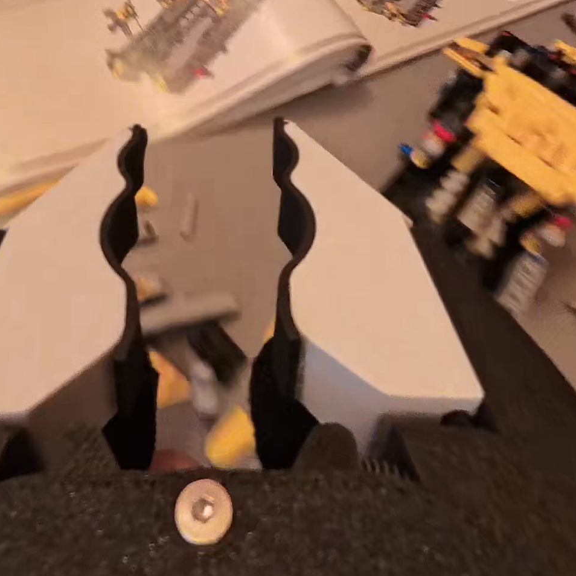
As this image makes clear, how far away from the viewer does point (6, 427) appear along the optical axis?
0.063m

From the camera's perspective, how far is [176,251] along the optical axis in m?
0.230

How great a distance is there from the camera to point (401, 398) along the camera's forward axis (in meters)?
0.072

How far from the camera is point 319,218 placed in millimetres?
97

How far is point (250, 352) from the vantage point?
9.04 inches

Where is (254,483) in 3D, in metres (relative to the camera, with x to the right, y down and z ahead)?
(-0.004, 0.020, 0.058)

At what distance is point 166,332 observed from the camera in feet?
0.703

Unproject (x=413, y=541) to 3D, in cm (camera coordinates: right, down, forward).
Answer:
(1.1, 2.3, 5.7)

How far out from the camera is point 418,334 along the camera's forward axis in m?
0.080

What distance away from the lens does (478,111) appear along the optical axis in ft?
0.739

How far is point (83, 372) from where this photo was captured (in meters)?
0.068

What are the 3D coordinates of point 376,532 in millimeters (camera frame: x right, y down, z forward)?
(8, 23, 57)
